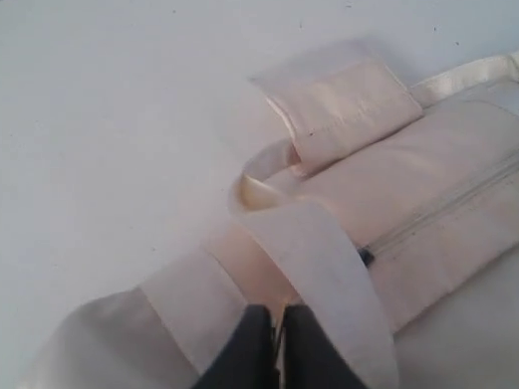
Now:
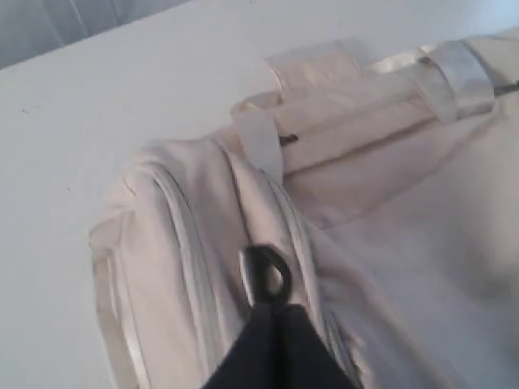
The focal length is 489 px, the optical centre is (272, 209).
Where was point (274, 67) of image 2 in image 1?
[270, 94]
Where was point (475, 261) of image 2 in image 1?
out of view
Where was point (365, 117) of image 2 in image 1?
[483, 203]
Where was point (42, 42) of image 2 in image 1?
out of view
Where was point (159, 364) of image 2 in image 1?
out of view
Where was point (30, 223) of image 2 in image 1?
out of view
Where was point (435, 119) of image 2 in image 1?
out of view
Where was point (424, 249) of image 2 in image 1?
out of view
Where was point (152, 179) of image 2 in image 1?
out of view
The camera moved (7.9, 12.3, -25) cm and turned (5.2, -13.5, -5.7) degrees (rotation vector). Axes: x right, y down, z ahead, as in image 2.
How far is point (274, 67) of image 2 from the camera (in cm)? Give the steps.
Same point in image 1: (270, 94)
Lens distortion: small
Without the rotation = (270, 94) rotated by (-5.2, 13.5, 5.7) degrees = (396, 144)
Parallax in x = 396 − 274 = 122 px
Pixels from centre = 396 − 272 = 124 px
Depth = (focal length × move right − pixels from centre × move ahead) / parallax = (489 × 7.9 − 124 × (-25)) / 122 = (3863.1 − (-3100)) / 122 = 6963.1 / 122 = 57.1 cm
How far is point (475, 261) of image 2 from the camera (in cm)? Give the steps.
Same point in image 1: out of view, so can't triangulate
Depth by eye ≈ 45.2 cm
